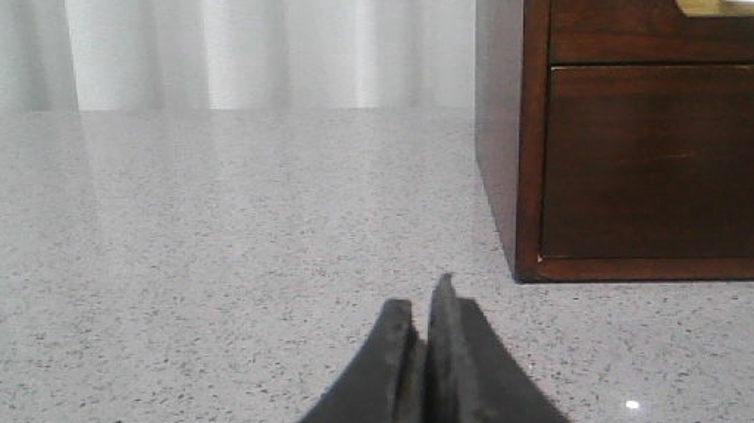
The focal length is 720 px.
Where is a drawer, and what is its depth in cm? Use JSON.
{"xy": [682, 160], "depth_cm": 35.9}
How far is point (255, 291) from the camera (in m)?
0.376
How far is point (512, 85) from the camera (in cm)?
37.8
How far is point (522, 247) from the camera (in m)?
0.375
